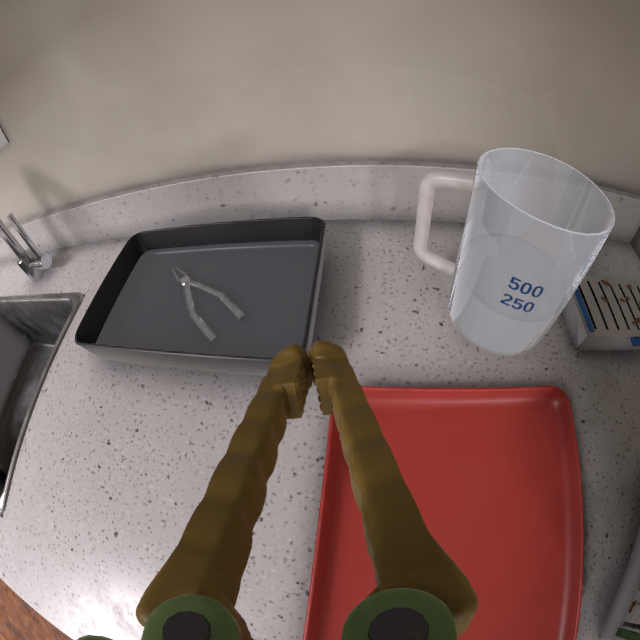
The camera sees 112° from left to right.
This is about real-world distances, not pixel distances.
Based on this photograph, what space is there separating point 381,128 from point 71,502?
22.54 inches

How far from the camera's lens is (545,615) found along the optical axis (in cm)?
14.9

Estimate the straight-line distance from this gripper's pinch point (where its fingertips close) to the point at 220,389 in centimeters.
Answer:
18.8

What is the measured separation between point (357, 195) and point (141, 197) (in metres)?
0.336

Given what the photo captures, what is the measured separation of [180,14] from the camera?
0.757 feet

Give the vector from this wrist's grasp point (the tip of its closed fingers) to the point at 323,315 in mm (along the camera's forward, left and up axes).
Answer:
(192, -9, 30)

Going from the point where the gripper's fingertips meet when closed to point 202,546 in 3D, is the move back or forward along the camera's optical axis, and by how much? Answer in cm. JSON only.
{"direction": "back", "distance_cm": 11.5}

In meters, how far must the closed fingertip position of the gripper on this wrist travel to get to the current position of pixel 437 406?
0.167

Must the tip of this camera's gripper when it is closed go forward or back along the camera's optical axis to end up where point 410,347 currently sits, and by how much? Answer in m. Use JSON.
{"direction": "forward", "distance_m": 0.155}

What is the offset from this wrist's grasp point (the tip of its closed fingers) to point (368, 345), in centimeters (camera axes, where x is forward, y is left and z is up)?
(16.3, -5.5, -0.2)

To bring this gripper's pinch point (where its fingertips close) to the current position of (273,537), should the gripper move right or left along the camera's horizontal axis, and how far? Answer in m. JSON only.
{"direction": "left", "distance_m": 0.035}

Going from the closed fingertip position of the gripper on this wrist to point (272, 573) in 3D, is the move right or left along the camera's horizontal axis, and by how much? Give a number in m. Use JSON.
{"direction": "left", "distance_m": 0.035}

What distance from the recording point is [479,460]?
0.812 feet

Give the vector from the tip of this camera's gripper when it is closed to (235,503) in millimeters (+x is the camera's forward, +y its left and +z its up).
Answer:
(-100, 16, -22)

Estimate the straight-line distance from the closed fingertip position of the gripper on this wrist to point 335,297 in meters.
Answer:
0.212

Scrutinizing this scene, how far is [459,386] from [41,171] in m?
0.736

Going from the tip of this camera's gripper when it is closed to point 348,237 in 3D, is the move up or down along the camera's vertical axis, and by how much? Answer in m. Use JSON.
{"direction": "up", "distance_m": 0.136}

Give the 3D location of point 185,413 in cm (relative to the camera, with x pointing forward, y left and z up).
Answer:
(31.2, 14.0, -9.7)

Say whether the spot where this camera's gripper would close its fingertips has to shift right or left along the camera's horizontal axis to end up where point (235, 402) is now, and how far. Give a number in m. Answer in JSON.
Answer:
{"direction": "left", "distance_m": 0.080}

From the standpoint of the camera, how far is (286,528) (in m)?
0.240
